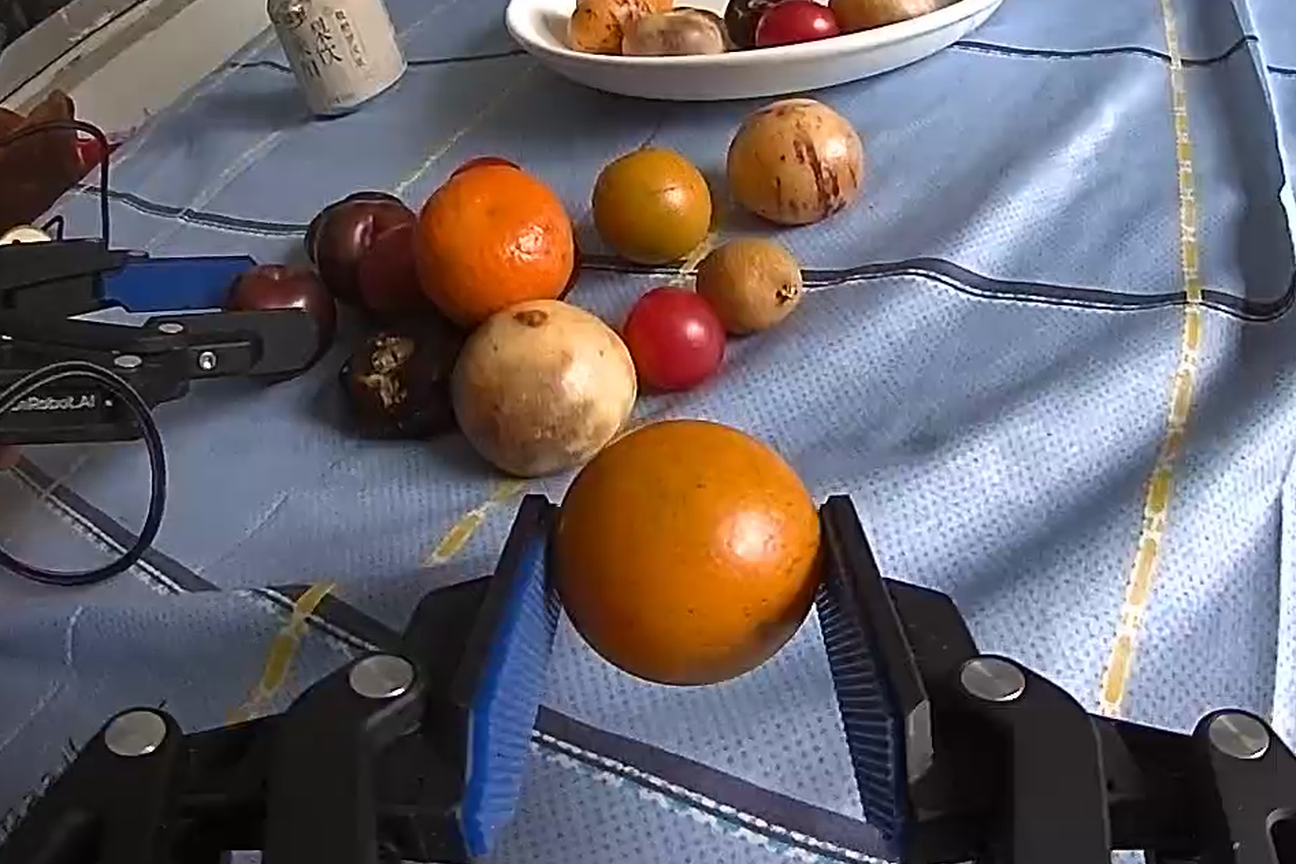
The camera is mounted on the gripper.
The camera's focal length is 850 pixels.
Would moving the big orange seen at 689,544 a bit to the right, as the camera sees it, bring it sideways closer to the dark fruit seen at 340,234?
No.
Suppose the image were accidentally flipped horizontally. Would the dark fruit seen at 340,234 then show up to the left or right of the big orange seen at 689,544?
Right.
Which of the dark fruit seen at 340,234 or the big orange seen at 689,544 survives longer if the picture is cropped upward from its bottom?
The dark fruit.
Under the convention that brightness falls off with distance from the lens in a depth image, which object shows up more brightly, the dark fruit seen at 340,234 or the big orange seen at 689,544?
The big orange.
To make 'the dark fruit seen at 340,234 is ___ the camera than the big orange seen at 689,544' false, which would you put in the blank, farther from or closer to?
Closer to.
